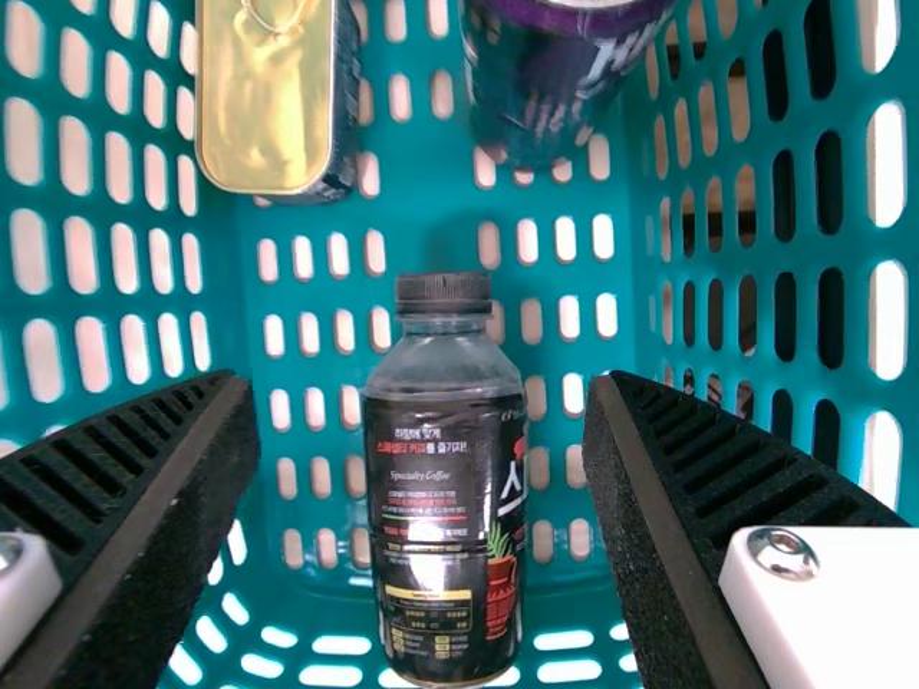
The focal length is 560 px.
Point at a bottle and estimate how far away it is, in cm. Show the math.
Location: (445, 409)
Opposite edges: (368, 481), (526, 478)
Apparent size = sqrt((526 - 368)**2 + (481 - 478)**2) = 158 px
Real size ~ 6.1 cm
Depth = focal length * real size / apparent size = 560 * 6.1 / 158 = 21.6 cm
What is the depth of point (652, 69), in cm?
23.1
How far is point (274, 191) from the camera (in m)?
0.223
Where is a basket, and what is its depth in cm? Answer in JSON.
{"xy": [722, 250], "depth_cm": 18.8}
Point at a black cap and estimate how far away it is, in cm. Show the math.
Location: (422, 293)
Opposite edges: (396, 294), (490, 292)
Apparent size = sqrt((490 - 396)**2 + (294 - 292)**2) = 94 px
Real size ~ 3.7 cm
Depth = focal length * real size / apparent size = 560 * 3.7 / 94 = 22.0 cm
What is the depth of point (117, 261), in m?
0.205
